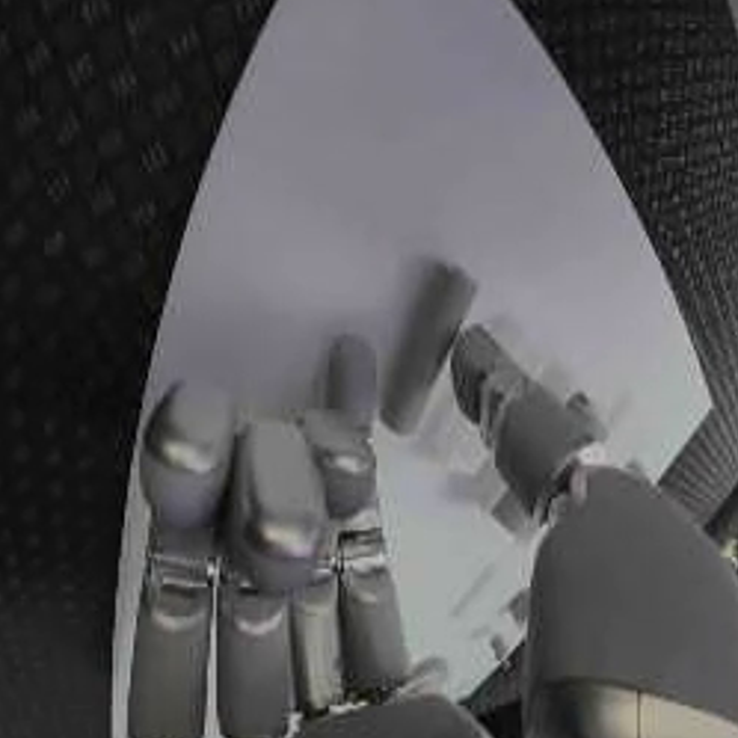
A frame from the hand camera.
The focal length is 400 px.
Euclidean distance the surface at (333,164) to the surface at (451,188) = 39 millimeters
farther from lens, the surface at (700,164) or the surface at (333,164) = the surface at (700,164)
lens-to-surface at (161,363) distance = 116 millimeters
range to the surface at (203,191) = 101 millimeters
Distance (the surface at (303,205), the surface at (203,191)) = 28 millimeters
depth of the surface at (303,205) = 112 millimeters
